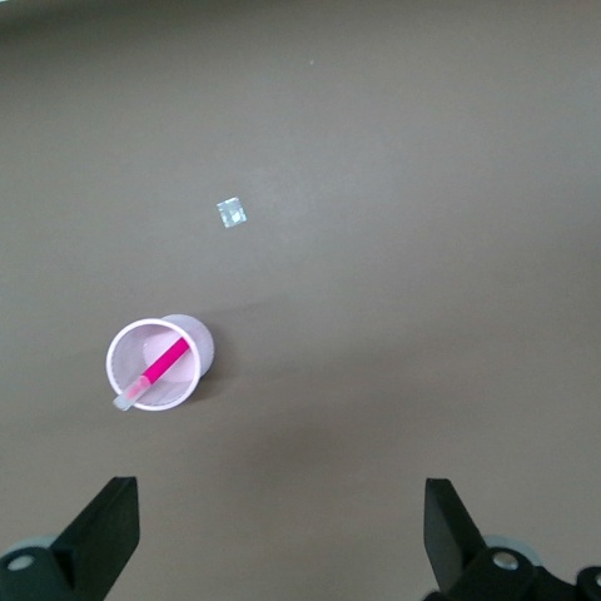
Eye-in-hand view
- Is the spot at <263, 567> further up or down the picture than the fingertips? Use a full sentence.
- In the picture, the spot at <263, 567> appears further down.
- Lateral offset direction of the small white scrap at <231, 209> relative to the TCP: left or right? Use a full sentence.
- Horizontally, the small white scrap at <231, 209> is offset from the gripper to the left.
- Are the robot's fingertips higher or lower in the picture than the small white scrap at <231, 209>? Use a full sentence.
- In the picture, the robot's fingertips appear lower than the small white scrap at <231, 209>.
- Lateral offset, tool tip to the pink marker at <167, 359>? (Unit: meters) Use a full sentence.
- In the left-right direction, the pink marker at <167, 359> is displaced from the claw by 0.142 m to the left.
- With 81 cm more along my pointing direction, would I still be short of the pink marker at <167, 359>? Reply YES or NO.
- NO
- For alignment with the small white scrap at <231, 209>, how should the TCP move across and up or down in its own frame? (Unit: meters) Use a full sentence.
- To line the gripper up with the small white scrap at <231, 209> in its own frame, it should move 0.084 m to the left and 0.136 m up.
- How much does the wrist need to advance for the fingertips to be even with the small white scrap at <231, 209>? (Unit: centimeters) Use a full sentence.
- The remaining forward travel before the fingers are even with the small white scrap at <231, 209> is 39.4 cm.
